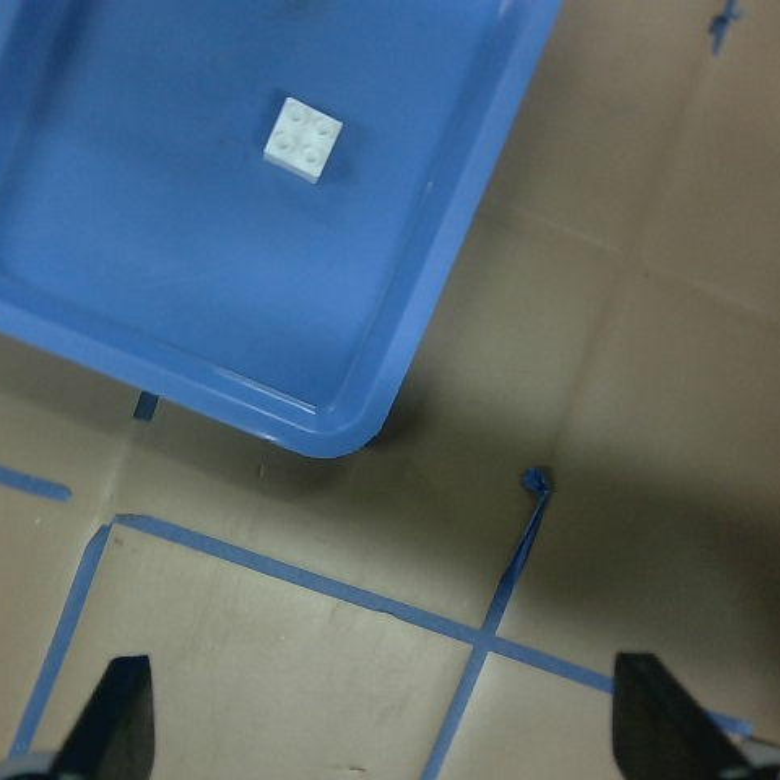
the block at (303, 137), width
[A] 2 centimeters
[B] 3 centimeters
B
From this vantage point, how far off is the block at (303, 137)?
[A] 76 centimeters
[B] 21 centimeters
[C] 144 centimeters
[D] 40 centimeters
D
